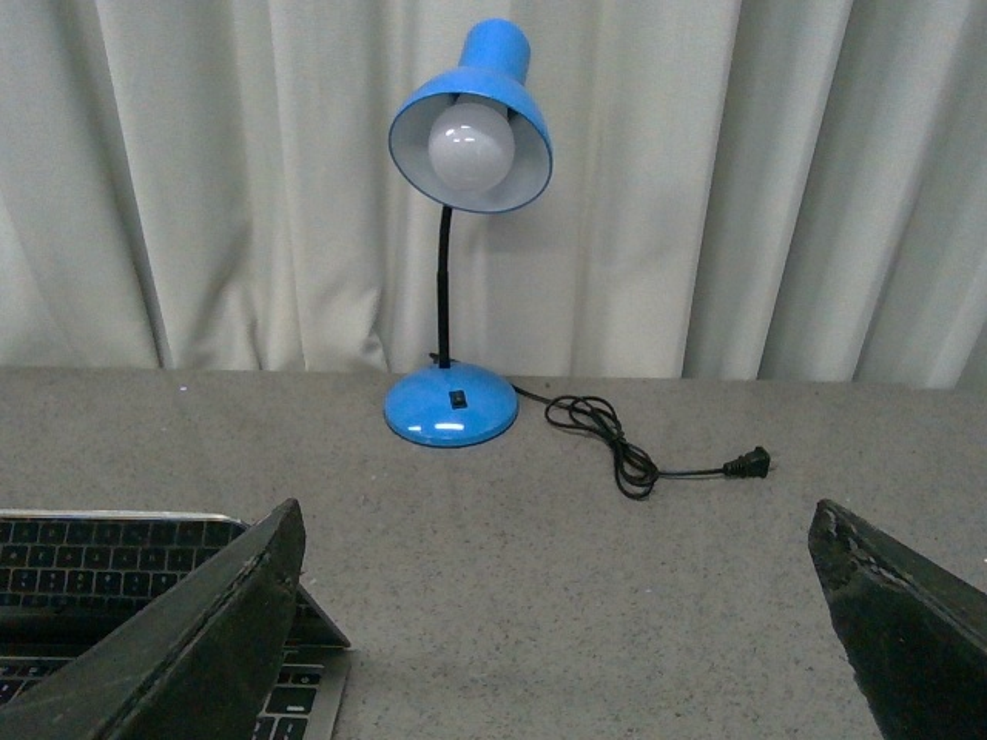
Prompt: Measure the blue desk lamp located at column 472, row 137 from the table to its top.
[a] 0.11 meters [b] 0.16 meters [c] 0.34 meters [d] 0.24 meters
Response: [c]

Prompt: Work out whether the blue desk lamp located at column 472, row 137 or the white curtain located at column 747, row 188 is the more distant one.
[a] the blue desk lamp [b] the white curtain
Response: [b]

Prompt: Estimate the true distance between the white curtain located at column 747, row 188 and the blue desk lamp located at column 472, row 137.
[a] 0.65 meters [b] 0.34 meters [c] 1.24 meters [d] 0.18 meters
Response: [b]

